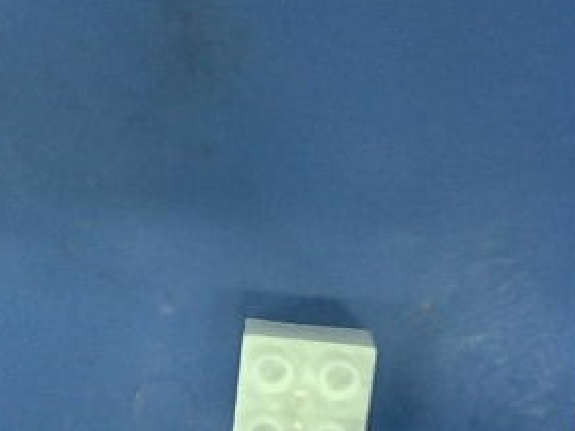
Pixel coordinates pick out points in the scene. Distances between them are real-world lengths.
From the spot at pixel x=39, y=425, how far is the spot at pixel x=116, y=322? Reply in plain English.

Straight-line distance, the spot at pixel x=39, y=425 to the spot at pixel x=116, y=322: 40 millimeters.

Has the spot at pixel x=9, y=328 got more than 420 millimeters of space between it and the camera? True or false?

False

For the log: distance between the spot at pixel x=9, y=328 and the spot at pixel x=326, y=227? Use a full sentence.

The straight-line distance between the spot at pixel x=9, y=328 and the spot at pixel x=326, y=227 is 98 millimeters.

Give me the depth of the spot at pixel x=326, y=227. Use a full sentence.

From the viewpoint of this photo, the spot at pixel x=326, y=227 is 270 millimeters away.

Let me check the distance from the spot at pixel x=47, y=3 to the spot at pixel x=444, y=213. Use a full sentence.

The spot at pixel x=47, y=3 and the spot at pixel x=444, y=213 sit about 127 millimeters from each other.

